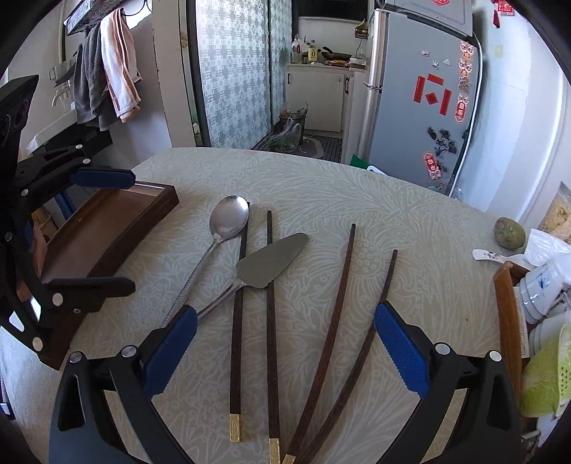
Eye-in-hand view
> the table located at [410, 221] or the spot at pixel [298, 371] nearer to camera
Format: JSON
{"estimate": "spot at pixel [298, 371]"}
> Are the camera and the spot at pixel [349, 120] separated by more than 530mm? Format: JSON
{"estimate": true}
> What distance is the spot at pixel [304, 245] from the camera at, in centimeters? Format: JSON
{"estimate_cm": 22.3}
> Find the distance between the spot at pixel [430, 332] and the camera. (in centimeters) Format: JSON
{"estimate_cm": 15.1}
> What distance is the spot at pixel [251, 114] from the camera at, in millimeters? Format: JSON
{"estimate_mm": 1298}
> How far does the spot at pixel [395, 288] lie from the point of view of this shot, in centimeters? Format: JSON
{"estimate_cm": 18.5}
